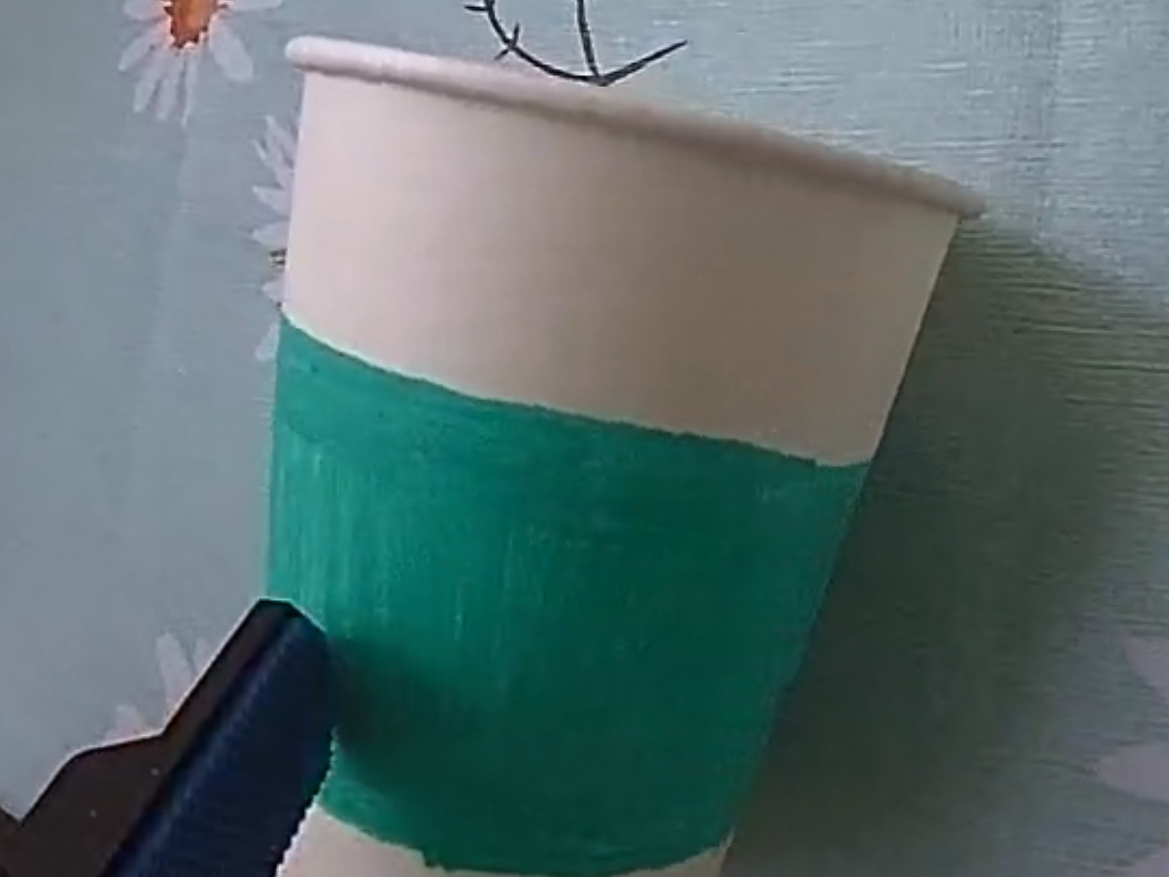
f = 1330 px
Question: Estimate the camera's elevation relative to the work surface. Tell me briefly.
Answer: The camera is at 151 mm.

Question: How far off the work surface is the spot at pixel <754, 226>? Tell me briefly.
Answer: Its height is 56 mm.

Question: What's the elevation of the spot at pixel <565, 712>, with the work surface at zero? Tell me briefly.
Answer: It's 51 mm up.

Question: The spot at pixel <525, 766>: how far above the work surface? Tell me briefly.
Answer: It's 51 mm up.

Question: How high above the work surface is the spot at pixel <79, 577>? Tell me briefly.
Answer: Its height is 0 mm.

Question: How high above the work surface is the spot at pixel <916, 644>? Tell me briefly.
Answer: Its height is 0 mm.

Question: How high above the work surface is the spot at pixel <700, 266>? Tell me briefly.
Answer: Its height is 58 mm.

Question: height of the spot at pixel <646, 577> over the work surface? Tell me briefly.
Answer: Its height is 51 mm.

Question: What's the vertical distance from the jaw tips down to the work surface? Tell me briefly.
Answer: I'd estimate 31 mm.

